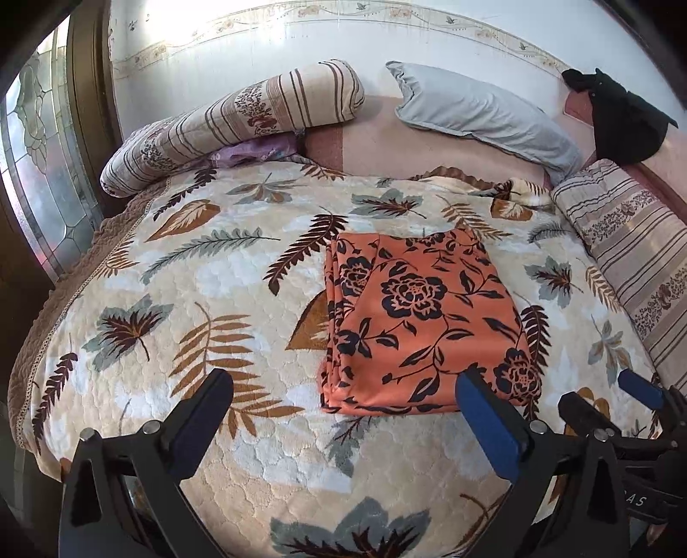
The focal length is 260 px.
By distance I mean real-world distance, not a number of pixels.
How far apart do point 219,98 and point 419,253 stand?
22.17 inches

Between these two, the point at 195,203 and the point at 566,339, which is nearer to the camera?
the point at 566,339

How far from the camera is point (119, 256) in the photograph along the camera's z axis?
15.20 inches

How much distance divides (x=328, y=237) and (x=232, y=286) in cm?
17.9

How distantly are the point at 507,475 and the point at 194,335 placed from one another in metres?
0.323

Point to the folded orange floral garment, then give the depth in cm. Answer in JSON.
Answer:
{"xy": [418, 322], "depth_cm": 26.2}

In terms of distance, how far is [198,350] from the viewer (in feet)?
0.880

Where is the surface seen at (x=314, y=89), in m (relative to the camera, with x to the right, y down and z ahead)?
(-0.054, -0.403, 0.402)

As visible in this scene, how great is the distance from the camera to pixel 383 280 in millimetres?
296

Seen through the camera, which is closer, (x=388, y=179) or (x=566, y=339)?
(x=566, y=339)

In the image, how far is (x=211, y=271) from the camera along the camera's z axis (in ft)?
1.184

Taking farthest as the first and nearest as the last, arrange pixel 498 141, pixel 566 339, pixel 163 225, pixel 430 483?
pixel 498 141 > pixel 163 225 > pixel 566 339 > pixel 430 483

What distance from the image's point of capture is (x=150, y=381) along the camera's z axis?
232 mm

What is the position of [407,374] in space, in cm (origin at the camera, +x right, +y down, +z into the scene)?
(5.7, 7.0, 21.9)

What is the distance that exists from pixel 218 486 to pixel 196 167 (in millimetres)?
696

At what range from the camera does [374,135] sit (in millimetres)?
569

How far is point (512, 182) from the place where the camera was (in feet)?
1.783

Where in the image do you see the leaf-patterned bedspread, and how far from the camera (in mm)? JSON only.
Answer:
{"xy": [193, 279], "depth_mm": 347}

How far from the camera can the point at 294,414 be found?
23.0 cm
